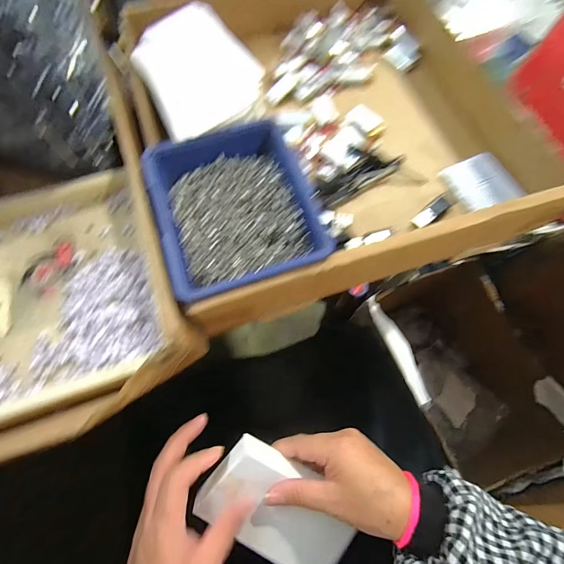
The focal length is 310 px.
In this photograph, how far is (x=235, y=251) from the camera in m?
0.257

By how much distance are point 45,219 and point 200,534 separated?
1.008 feet

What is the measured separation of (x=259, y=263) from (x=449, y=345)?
2.830 ft

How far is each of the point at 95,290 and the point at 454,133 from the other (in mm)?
404

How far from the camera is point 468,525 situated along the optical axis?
0.695ft

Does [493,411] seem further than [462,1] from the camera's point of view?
Yes

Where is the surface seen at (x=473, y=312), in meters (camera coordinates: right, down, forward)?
(0.471, 0.076, 0.762)

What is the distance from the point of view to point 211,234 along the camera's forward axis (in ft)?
0.857

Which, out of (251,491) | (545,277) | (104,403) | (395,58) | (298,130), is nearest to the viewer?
(104,403)

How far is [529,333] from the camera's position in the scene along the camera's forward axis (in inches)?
26.53

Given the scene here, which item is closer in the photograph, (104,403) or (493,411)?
(104,403)

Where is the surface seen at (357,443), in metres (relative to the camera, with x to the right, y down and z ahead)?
(0.063, 0.135, 0.257)

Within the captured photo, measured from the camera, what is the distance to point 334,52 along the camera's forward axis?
36.8 centimetres

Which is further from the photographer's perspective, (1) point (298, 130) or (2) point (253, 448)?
(1) point (298, 130)

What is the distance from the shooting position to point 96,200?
310 millimetres

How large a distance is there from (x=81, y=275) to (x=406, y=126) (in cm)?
36.6

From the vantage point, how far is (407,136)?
0.340m

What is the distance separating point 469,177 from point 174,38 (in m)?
0.336

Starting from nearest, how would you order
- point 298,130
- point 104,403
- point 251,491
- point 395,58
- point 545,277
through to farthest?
point 104,403 < point 251,491 < point 298,130 < point 395,58 < point 545,277

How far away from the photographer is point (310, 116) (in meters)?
0.344

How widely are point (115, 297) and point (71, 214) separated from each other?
0.108 metres

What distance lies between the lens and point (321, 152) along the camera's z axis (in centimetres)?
31.6

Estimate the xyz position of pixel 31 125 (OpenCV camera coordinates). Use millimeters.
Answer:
(-202, -126, 249)
